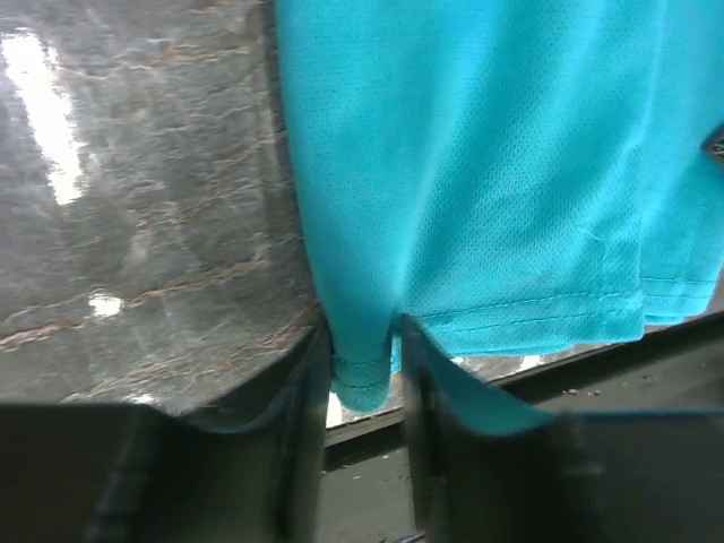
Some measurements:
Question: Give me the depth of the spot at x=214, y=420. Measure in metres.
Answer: 0.068 metres

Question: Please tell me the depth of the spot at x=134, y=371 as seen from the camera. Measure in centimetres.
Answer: 13.2 centimetres

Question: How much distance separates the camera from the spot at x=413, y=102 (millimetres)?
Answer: 125 millimetres

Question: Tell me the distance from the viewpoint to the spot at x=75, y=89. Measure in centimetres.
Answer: 10.0 centimetres

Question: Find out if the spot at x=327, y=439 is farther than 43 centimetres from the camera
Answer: nope

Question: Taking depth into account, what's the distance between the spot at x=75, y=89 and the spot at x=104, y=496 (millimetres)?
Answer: 102 millimetres

